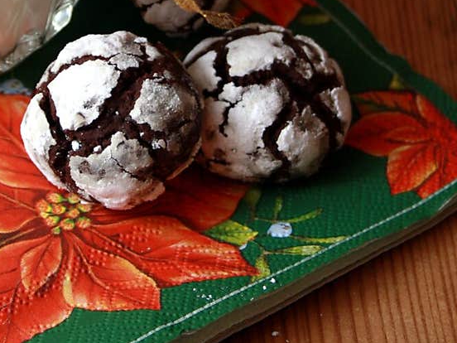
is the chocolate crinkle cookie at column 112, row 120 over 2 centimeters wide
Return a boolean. true
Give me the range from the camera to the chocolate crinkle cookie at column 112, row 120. The camera is 44.4 centimeters from the chocolate crinkle cookie at column 112, row 120.
